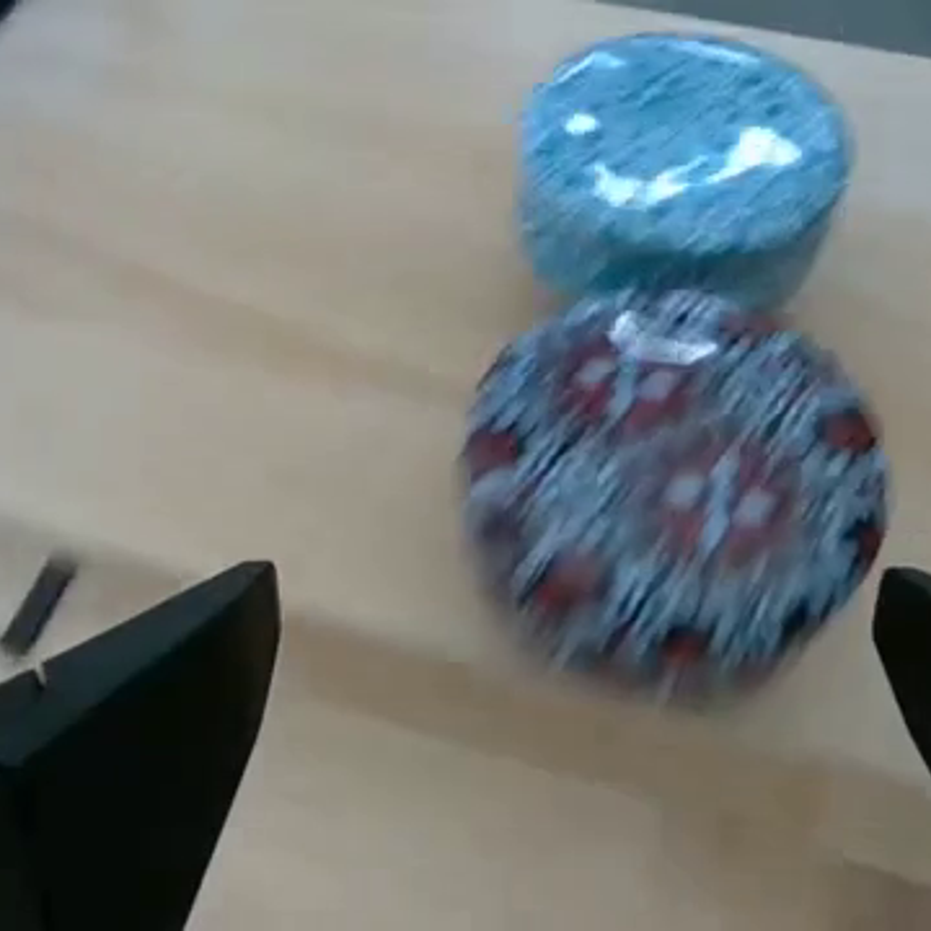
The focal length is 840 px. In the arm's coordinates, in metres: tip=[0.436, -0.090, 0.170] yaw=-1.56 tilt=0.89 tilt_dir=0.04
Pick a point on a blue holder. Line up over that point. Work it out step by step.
Blue holder: pixel (684, 159)
Going straight down, the gripper lands at: (579, 680)
Gap right in the picture ≈ 0.020 m
Gap up in the picture ≈ 0.082 m
Picture right, in the arm's axes = (cos(yaw), sin(yaw)) = (cos(-1.56), sin(-1.56)) = (0.011, -1.000)
Picture up, in the arm's axes = (-sin(yaw), cos(yaw)) = (1.000, 0.011)
Move = gap right × picture right + gap up × picture up = 0.020 × (0.011, -1.000) + 0.082 × (1.000, 0.011) = (0.082, -0.019) m
Goal = tip + move = (0.436, -0.090) + (0.082, -0.019) = (0.518, -0.109) m
Distance to move = √(0.082² + (-0.019)²) = 0.084 m
Lined up before moving (within 0.02 m)? 0.084 ≥ 0.02, so no
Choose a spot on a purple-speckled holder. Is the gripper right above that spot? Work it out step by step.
Purple-speckled holder: pixel (676, 487)
Going straight down, the gripper lands at: (579, 680)
Gap right in the picture ≈ 0.013 m
Gap up in the picture ≈ 0.019 m
Picture right, in the arm's axes = (cos(yaw), sin(yaw)) = (cos(-1.56), sin(-1.56)) = (0.011, -1.000)
Picture up, in the arm's axes = (-sin(yaw), cos(yaw)) = (1.000, 0.011)
Move = gap right × picture right + gap up × picture up = 0.013 × (0.011, -1.000) + 0.019 × (1.000, 0.011) = (0.019, -0.013) m
Goal = tip + move = (0.436, -0.090) + (0.019, -0.013) = (0.455, -0.103) m
Distance to move = √(0.019² + (-0.013)²) = 0.023 m
Lined up (within 0.02 m)? 0.023 ≥ 0.02, so no
